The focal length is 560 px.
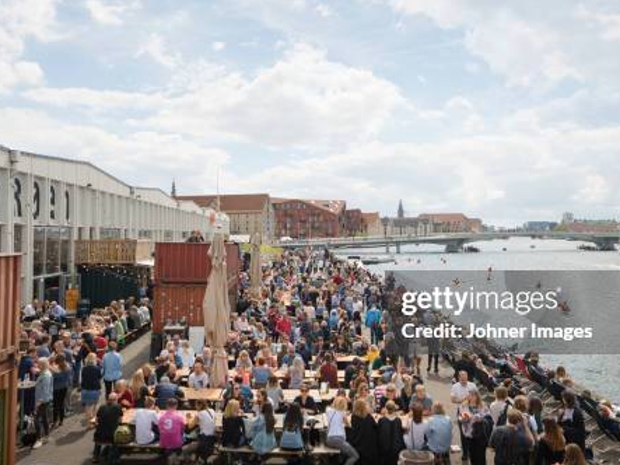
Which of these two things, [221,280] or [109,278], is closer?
[221,280]

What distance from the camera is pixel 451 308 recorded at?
4854 cm

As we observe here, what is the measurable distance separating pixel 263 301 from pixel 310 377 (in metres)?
11.0

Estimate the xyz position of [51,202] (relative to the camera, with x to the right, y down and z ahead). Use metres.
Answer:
(-11.43, -1.33, 24.43)

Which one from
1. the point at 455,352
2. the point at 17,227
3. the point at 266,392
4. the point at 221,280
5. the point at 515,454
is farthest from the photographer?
the point at 17,227

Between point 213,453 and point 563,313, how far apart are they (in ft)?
149

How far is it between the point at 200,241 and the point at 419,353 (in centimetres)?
853

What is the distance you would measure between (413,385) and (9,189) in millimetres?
16734

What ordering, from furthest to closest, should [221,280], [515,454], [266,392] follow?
[221,280]
[266,392]
[515,454]

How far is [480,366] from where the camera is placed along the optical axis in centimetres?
1451

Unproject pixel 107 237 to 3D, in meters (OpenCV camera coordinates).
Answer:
(-11.59, 0.28, 31.66)

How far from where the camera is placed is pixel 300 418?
8877 mm

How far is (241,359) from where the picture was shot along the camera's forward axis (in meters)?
12.7

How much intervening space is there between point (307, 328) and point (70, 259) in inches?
558

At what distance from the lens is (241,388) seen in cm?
1071

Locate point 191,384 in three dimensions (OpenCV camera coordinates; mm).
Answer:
(-2445, 3119, 11492)

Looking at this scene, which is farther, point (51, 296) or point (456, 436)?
point (51, 296)

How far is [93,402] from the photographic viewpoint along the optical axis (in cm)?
1100

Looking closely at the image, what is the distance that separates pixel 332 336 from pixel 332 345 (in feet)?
3.18

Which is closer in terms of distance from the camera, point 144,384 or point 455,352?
point 144,384

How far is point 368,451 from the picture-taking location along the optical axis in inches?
348

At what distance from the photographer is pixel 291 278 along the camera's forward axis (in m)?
37.3

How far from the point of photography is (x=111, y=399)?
920 centimetres
